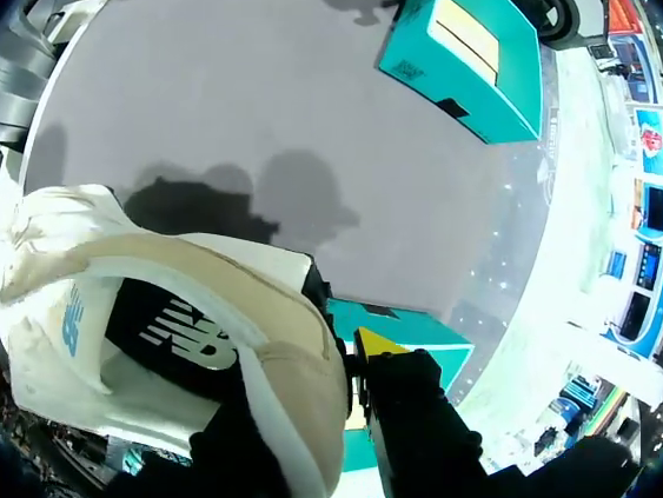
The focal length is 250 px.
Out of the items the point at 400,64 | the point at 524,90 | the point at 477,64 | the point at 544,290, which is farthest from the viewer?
the point at 544,290

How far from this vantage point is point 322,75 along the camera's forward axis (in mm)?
316

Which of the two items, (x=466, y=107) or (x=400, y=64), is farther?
(x=466, y=107)

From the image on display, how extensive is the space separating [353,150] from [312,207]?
0.359 ft

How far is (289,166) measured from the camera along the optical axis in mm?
338

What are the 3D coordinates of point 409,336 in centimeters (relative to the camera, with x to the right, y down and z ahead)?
(11.0, 12.6, 33.1)

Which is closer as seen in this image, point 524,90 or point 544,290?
point 524,90

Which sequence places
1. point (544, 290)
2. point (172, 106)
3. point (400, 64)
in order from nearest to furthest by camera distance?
1. point (172, 106)
2. point (400, 64)
3. point (544, 290)

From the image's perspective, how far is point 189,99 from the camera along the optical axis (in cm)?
26.9

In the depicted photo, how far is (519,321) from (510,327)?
6.1 centimetres

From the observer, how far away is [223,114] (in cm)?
29.2

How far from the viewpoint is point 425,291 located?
18.33 inches

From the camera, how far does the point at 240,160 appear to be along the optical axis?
0.317 meters

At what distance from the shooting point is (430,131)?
1.279ft

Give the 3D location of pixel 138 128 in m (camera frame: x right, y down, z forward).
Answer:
(-0.287, -0.173, 0.254)

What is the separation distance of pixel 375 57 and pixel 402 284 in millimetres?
411

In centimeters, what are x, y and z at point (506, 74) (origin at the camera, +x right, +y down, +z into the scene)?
(41.7, -41.0, 37.2)

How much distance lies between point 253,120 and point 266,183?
0.094m

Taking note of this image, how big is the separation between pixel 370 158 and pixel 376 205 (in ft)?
0.249

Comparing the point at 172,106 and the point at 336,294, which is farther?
the point at 336,294

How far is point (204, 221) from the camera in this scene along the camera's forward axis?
32.1 cm

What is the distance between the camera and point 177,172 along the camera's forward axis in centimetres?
29.2

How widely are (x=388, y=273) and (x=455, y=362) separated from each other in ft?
0.688
